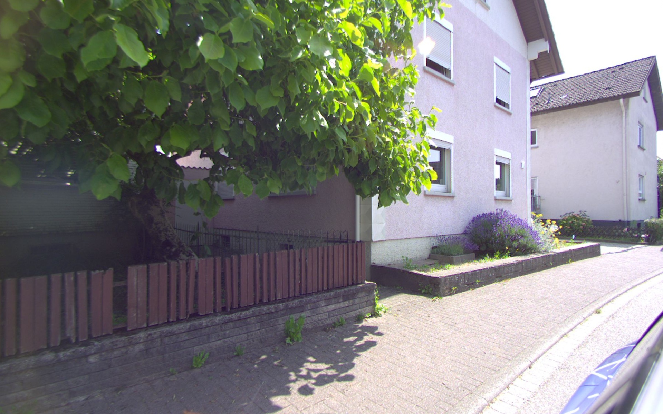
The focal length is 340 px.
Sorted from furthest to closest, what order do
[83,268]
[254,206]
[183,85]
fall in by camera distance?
[254,206]
[83,268]
[183,85]

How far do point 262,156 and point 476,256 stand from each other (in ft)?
20.1

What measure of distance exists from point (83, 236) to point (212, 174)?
6.09 m

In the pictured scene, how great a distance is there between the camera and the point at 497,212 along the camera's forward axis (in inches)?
391

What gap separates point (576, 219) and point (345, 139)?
17.2 metres

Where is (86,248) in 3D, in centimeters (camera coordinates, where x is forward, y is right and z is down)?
(790, -554, 101)

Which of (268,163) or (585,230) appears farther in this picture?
(585,230)

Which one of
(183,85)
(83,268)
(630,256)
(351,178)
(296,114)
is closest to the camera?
(183,85)

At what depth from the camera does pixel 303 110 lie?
2.92 meters

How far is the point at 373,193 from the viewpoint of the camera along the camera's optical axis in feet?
14.1

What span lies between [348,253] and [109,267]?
5.21 metres

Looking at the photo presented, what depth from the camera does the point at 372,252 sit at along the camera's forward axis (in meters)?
6.28

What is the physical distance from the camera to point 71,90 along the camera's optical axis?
229cm

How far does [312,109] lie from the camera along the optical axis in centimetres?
289

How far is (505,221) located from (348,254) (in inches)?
159

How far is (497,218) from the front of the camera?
27.3 ft

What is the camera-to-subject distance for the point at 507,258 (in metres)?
7.74

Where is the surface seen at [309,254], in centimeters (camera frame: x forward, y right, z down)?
(761, -39, 109)

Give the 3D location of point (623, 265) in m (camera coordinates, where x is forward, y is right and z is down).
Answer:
(8.34, 7.21, 1.47)

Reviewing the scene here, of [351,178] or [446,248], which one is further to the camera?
[446,248]

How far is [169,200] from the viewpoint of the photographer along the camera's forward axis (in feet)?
10.4

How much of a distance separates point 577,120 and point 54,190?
22422mm

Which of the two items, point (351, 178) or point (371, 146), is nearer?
point (371, 146)
